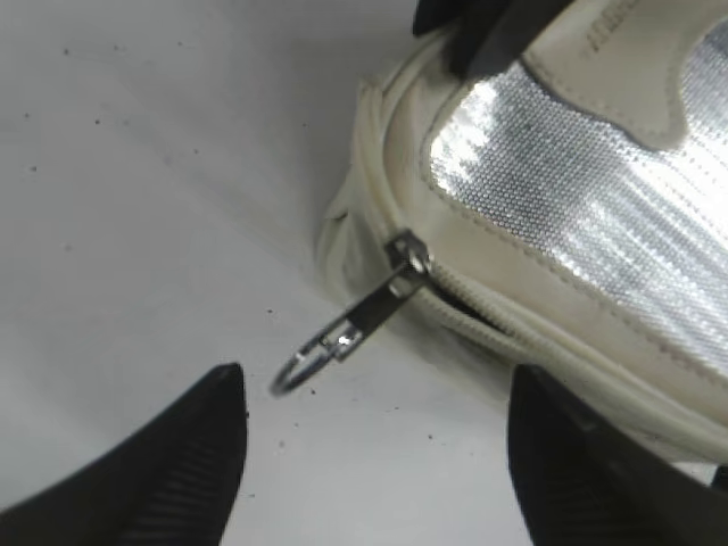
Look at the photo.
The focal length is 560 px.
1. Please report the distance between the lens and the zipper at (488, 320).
~124mm
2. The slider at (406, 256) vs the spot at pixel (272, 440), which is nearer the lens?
the slider at (406, 256)
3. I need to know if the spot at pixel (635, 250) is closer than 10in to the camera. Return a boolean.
true
